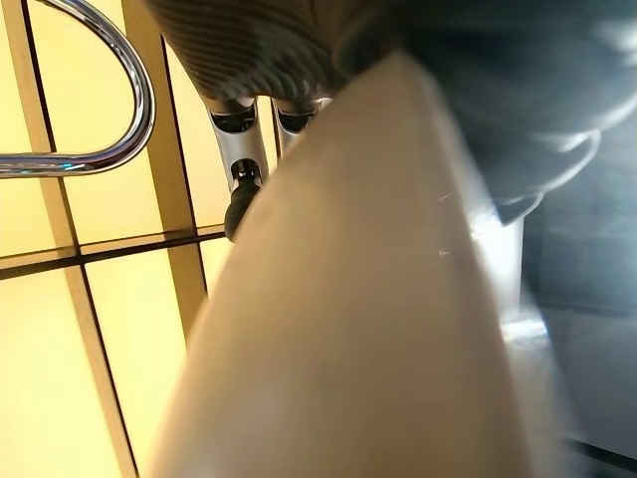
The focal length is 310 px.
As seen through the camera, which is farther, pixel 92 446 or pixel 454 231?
pixel 92 446

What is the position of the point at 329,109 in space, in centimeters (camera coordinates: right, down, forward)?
(0.2, -3.6, 7.6)

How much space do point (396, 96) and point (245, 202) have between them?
0.06m

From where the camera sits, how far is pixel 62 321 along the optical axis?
16.56 inches

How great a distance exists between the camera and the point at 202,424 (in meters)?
0.07

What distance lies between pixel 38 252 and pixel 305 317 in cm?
48.1

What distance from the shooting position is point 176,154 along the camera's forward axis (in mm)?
511

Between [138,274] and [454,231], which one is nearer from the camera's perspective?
[454,231]

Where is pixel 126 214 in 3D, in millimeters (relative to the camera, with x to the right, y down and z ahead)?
(-292, -62, 469)

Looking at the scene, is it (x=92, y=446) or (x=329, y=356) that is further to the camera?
(x=92, y=446)

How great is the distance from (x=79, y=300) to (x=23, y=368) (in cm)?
10.0

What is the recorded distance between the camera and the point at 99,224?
44.3cm

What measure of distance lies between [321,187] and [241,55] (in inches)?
1.23

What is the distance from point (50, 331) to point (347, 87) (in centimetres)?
51.7

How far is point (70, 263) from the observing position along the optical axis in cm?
42.0

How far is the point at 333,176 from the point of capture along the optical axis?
0.07m

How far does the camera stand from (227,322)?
73 millimetres

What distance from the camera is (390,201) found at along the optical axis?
0.07 metres

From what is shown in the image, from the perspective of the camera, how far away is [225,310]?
75 mm

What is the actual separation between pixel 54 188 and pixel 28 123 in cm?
8.1

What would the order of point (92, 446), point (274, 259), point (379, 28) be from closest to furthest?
1. point (379, 28)
2. point (274, 259)
3. point (92, 446)

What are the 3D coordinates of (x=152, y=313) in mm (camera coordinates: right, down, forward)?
(-277, 93, 511)

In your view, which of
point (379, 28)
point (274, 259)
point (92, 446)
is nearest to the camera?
point (379, 28)
